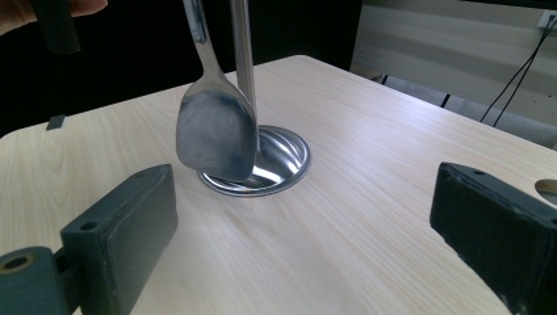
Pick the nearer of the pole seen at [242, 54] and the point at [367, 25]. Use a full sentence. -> For the pole seen at [242, 54] versus the point at [367, 25], closer to the camera is the pole seen at [242, 54].
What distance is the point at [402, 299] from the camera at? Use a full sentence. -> Relative to the camera, the point at [402, 299] sits at a depth of 8.5 in.
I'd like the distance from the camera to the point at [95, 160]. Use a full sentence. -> By my estimate, the point at [95, 160] is 14.9 in from the camera.
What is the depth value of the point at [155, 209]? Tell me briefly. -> The point at [155, 209] sits 3.1 in from the camera.
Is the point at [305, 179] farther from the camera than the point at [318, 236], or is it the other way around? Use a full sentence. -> In this photo, of the point at [305, 179] and the point at [318, 236], the more distant one is the point at [305, 179].
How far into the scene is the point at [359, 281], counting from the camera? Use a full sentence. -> From where the picture was taken, the point at [359, 281] is about 9.0 in away.
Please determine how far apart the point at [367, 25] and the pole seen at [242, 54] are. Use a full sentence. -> The direct distance between the point at [367, 25] and the pole seen at [242, 54] works out to 56.6 in.
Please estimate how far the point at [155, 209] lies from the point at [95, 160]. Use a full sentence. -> From the point at [155, 209] to the point at [95, 160] it is 14.5 in.
